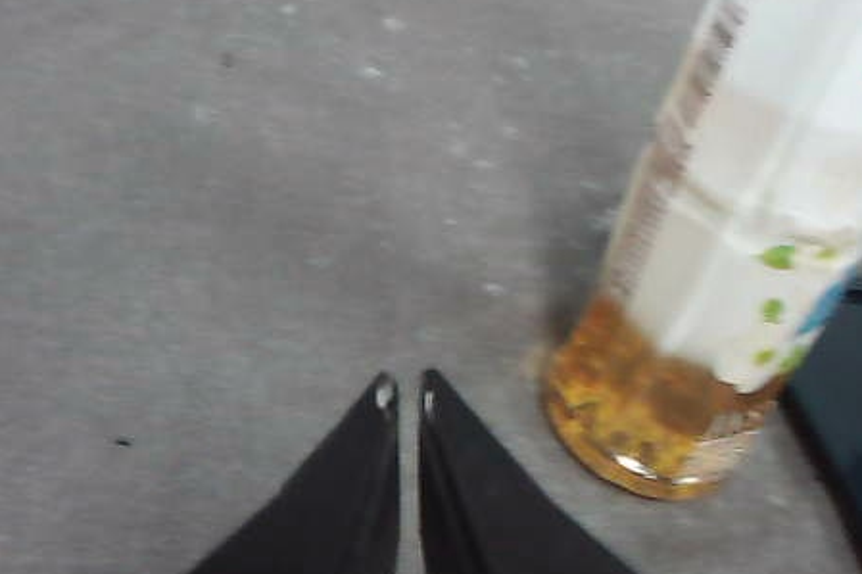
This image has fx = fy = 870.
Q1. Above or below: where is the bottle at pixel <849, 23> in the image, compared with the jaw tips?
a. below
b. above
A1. b

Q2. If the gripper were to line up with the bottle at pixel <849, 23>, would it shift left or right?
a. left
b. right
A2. b

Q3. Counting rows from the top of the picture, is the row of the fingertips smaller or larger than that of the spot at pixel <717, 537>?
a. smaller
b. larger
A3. a

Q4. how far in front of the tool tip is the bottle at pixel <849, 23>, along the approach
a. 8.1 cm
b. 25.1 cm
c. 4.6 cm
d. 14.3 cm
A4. a

